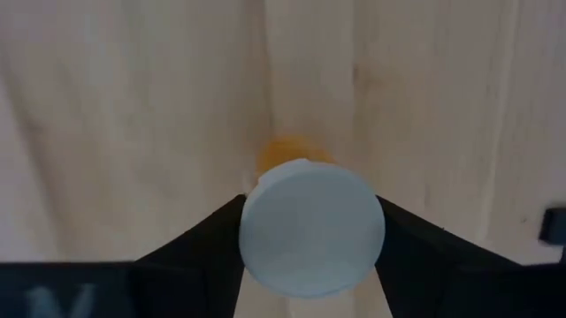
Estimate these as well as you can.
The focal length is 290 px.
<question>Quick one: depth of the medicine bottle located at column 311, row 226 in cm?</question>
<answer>8.3 centimetres</answer>
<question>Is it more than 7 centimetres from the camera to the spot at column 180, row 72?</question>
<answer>yes</answer>
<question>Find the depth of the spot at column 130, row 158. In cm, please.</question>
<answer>16.5 centimetres</answer>
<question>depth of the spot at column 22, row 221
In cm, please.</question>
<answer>17.0 centimetres</answer>
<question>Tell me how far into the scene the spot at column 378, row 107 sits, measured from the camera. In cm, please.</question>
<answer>17.0 centimetres</answer>
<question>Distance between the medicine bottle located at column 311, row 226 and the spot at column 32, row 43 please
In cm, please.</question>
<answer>17.1 centimetres</answer>
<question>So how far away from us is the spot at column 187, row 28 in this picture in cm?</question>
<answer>15.0 centimetres</answer>
